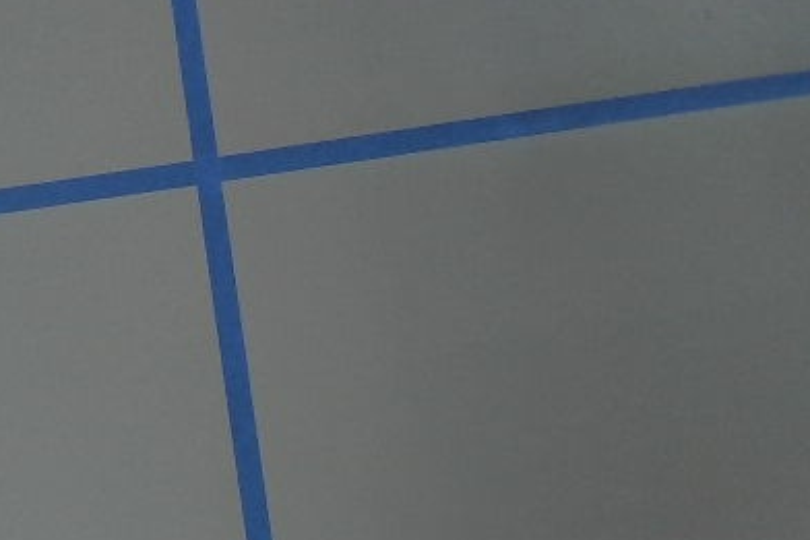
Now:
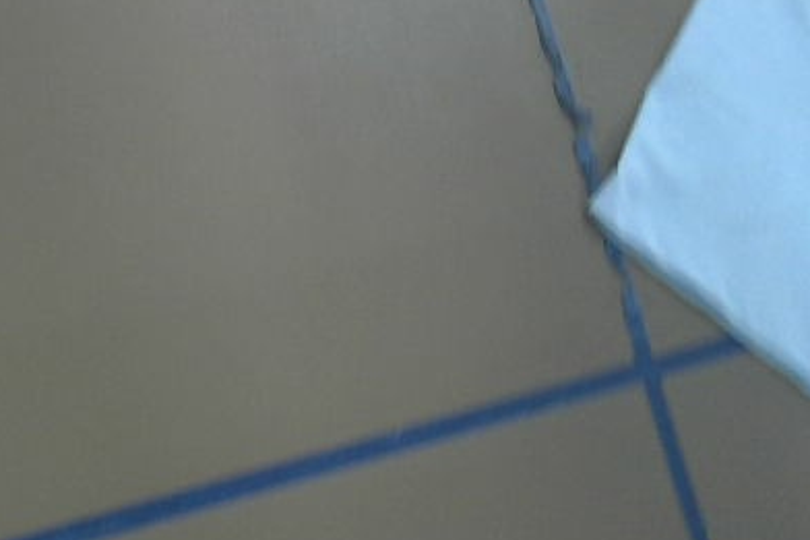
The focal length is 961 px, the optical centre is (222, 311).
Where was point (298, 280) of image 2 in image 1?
out of view
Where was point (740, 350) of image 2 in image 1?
out of view
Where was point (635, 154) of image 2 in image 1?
out of view
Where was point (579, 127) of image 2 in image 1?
out of view
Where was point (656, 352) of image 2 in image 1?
out of view
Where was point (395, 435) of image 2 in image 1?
out of view
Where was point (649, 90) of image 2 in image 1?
out of view
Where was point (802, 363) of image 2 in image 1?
out of view
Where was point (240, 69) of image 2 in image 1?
out of view
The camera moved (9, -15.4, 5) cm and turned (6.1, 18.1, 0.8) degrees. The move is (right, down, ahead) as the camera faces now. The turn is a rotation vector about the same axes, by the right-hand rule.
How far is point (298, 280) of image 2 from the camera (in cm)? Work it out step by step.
Same point in image 1: out of view, so can't triangulate
Estimated depth ≈ 41.5 cm
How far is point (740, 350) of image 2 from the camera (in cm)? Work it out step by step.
Same point in image 1: out of view, so can't triangulate
Estimated depth ≈ 47.2 cm
